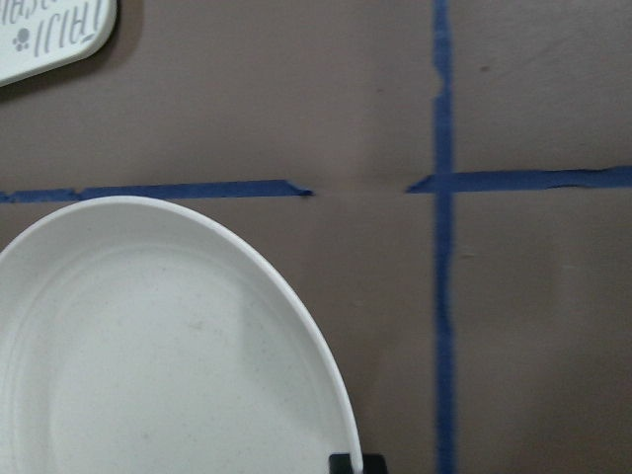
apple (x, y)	not in frame
farther from lens, pixel [291, 80] or pixel [460, 457]	pixel [291, 80]
plate (x, y)	[147, 346]
